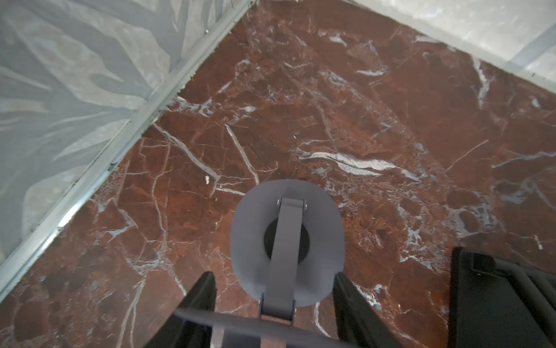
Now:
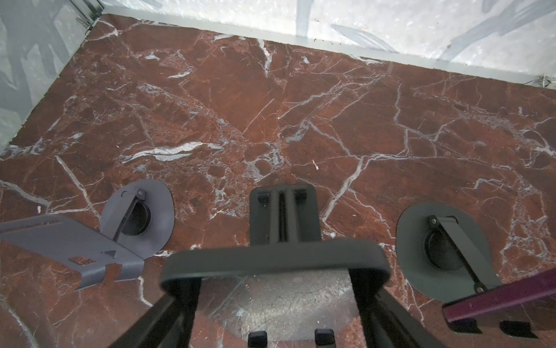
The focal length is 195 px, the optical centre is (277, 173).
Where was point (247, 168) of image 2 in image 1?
[449, 216]
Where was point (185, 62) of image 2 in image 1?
[378, 58]
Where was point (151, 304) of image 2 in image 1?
[328, 334]
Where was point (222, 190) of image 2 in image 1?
[417, 233]
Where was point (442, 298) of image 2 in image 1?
out of view
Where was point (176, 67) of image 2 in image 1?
[367, 61]
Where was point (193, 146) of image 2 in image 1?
[383, 166]
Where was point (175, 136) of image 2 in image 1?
[363, 146]
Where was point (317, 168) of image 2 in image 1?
[540, 247]
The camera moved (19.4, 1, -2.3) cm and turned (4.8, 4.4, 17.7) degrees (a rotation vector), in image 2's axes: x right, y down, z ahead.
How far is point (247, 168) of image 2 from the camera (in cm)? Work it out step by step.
In image 1: (449, 216)
Lens distortion: small
Without the rotation = (449, 216) rotated by (-4.8, -4.4, -17.7) degrees = (433, 180)
Shift in x = 433 - 247 = 186 px
Pixels from centre = 433 - 277 = 156 px
Depth = (focal length * move right - pixels from centre * move ahead) / shift = (195 * 19.4 - 156 * (-2.3)) / 186 = (3783 - (-358.8)) / 186 = 4141.8 / 186 = 22.3 cm
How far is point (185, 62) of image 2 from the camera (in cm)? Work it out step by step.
In image 1: (378, 58)
Lens distortion: small, but non-square pixels can throw off triangulation
Depth: about 28.0 cm
